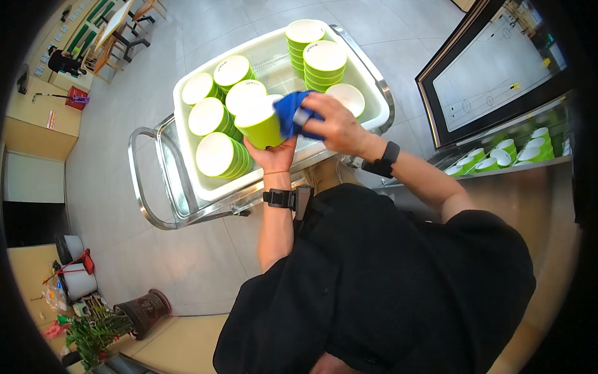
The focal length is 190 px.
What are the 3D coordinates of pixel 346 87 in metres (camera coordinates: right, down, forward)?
(0.128, -0.260, 0.449)

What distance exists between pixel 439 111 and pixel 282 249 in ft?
4.114

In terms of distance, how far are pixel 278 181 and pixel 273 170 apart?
0.024 m

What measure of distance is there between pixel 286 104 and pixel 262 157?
121mm

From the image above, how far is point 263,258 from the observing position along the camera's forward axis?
37.3cm

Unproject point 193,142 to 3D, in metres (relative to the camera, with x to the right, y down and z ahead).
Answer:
(-0.278, -0.116, 0.447)

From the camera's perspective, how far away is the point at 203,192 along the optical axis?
45.2 centimetres

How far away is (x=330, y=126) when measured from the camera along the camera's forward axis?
0.304 m

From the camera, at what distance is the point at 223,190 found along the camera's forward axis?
1.443 feet

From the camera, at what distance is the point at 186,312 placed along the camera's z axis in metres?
1.221

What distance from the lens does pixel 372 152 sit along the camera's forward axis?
12.57 inches

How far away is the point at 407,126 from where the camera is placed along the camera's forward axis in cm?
121.3

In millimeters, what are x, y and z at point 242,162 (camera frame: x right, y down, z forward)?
(-150, -64, 494)

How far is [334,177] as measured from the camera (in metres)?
0.563

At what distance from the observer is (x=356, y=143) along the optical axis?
317 millimetres

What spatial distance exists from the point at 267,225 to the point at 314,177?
0.274 m

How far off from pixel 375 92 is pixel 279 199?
1.180 feet

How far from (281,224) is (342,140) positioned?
196 mm
